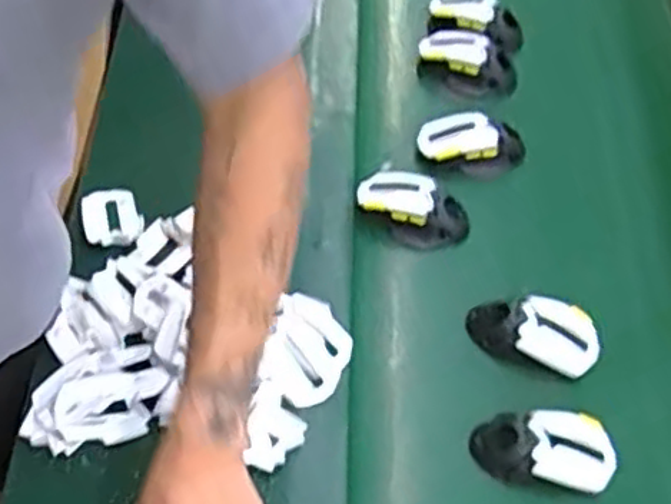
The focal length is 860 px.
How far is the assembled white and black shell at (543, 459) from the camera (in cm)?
76.4
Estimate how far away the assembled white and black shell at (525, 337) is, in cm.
82.8
